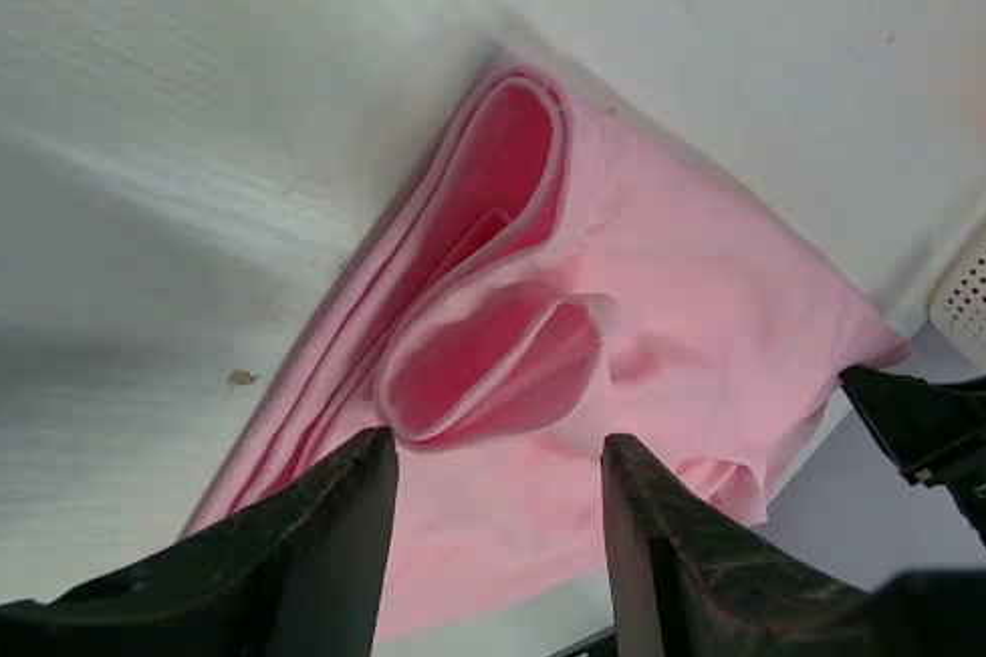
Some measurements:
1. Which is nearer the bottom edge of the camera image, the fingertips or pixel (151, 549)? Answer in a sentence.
Pixel (151, 549) is closer to the bottom edge than the fingertips.
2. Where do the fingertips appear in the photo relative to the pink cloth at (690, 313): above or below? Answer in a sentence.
The fingertips appear below the pink cloth at (690, 313) in the photo.
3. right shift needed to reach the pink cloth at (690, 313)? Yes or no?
yes
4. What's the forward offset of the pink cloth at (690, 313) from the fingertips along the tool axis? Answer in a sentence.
Only counting the approach direction, the pink cloth at (690, 313) is forward of the fingertip plane by 11.9 centimeters.
